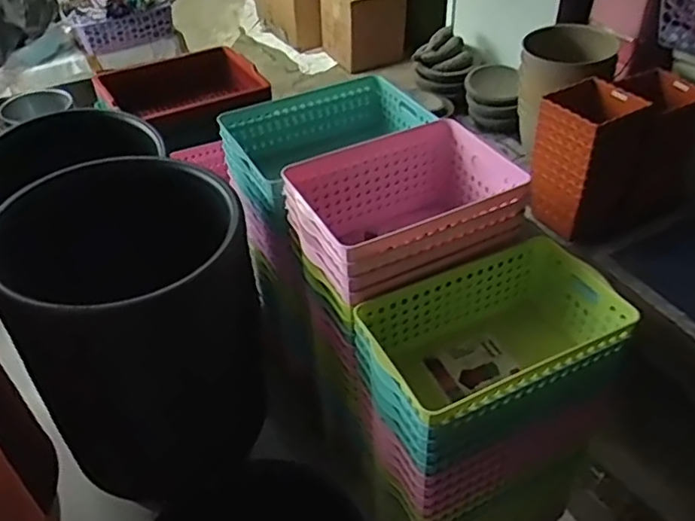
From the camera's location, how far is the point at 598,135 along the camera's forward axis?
50.07 inches

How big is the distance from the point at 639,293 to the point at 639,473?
454 millimetres

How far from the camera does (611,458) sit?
4.861ft

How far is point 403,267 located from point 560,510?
0.501 m

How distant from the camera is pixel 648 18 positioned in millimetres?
1402

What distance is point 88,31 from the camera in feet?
7.632

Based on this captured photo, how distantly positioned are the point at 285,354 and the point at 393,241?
0.445m

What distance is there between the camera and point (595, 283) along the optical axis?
2.258ft

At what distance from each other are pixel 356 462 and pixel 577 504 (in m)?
0.810

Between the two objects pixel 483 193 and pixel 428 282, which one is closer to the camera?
pixel 428 282

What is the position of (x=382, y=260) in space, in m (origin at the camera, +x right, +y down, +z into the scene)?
(0.038, 0.000, 0.655)

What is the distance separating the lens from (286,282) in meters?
0.883

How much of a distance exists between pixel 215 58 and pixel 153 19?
3.299ft

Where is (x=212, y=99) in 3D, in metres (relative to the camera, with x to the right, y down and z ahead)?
(-0.368, -0.439, 1.635)

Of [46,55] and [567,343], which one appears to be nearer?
[567,343]

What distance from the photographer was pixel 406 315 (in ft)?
2.330

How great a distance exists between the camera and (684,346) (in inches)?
51.13

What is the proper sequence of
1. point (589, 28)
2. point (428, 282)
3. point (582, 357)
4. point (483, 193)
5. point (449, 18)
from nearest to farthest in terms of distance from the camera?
point (582, 357) → point (428, 282) → point (483, 193) → point (589, 28) → point (449, 18)

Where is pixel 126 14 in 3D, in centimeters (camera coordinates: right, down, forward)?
(-86.1, -95.7, 233.7)

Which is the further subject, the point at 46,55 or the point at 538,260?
the point at 46,55

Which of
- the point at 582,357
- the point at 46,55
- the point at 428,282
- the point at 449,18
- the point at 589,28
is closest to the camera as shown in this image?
the point at 582,357

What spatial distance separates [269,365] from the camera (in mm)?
1045

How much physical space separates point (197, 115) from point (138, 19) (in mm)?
988
